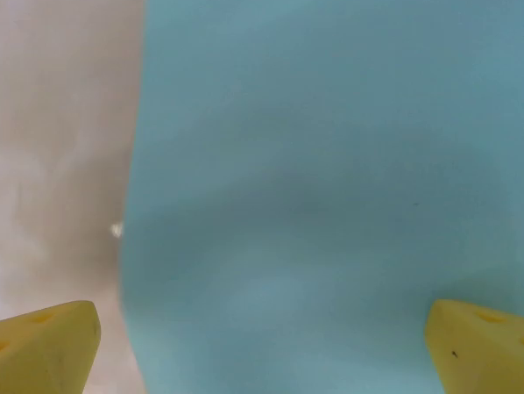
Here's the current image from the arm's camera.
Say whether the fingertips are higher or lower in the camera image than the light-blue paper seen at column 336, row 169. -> lower
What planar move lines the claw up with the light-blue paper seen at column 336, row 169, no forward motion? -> 1.9 cm to the right and 3.7 cm up
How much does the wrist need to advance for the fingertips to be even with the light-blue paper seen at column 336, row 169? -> about 1.5 cm
